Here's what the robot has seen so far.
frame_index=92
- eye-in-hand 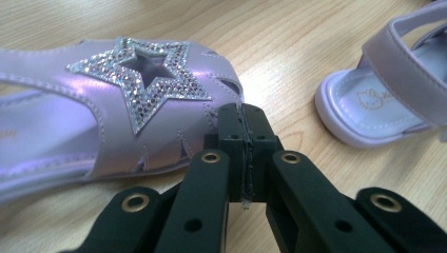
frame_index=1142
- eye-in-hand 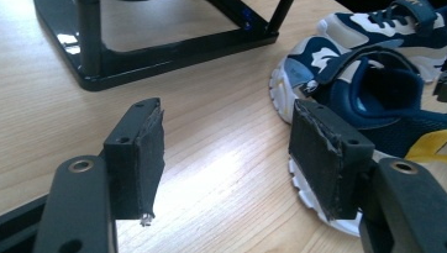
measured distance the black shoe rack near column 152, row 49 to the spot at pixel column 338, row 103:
17.9 centimeters.
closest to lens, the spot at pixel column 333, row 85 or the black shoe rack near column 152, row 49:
The spot at pixel column 333, row 85.
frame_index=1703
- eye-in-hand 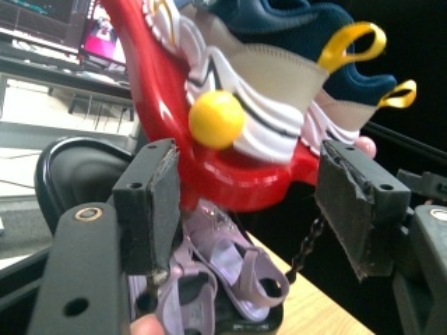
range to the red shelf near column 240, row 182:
18.2 centimeters.
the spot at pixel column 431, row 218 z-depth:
6.8 centimeters.
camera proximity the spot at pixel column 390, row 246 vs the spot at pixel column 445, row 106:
The spot at pixel column 390, row 246.
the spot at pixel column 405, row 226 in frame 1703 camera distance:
7.6 centimeters.
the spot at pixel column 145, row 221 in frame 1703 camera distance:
7.9 centimeters.
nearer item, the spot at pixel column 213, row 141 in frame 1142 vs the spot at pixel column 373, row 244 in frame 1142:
The spot at pixel column 373, row 244 in frame 1142.
